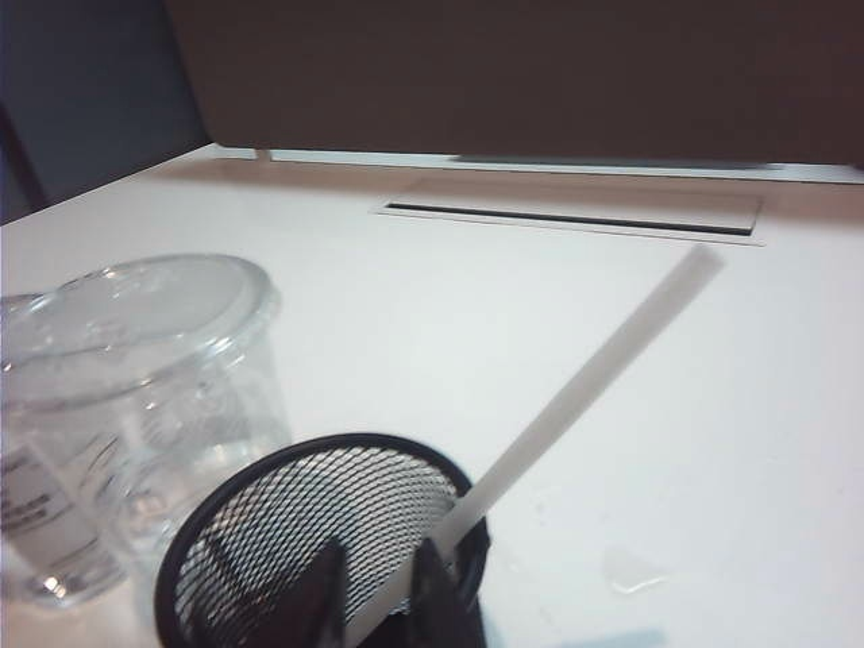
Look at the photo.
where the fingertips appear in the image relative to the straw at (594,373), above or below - Below.
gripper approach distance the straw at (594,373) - 9.6 inches.
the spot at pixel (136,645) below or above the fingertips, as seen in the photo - Below.
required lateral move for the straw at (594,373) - Right.
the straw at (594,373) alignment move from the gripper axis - Right: 3.9 inches; down: 5.6 inches.
